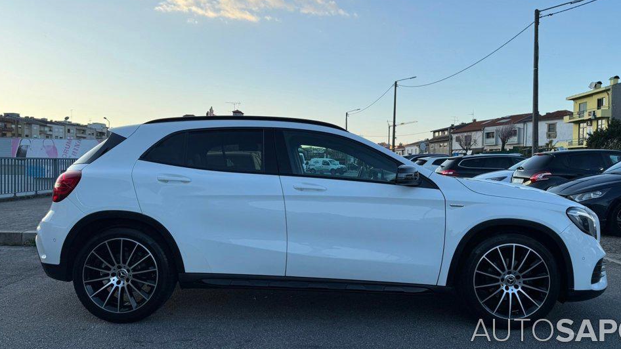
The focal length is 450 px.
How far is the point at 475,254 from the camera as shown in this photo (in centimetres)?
345

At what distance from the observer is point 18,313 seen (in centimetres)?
384

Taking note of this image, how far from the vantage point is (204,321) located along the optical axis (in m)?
3.67

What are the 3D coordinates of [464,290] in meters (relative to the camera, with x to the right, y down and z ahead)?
(1.21, 0.92, 3.50)

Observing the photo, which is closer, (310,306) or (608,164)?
(310,306)

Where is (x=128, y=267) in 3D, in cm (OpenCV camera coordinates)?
(-147, 76, 362)

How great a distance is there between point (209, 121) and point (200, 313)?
1.66 m

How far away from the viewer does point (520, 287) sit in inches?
137

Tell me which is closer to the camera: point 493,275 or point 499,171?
point 493,275

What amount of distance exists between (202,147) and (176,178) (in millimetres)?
335

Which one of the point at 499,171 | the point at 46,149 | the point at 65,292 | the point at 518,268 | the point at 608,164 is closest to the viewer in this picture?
the point at 518,268

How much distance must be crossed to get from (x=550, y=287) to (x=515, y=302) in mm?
284

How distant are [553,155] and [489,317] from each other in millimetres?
7004

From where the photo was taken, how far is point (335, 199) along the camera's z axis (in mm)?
3460

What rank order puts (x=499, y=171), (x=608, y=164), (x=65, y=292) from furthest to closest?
(x=499, y=171), (x=608, y=164), (x=65, y=292)

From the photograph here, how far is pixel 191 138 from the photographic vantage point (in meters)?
3.76

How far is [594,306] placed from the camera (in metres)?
4.03

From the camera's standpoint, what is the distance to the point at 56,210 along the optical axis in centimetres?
363

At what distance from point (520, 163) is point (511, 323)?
7.34m

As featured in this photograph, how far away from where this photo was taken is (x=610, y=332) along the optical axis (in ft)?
11.3

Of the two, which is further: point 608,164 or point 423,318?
point 608,164

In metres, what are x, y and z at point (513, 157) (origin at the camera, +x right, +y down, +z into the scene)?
(6.15, -0.51, 13.42)

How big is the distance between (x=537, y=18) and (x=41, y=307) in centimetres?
1782
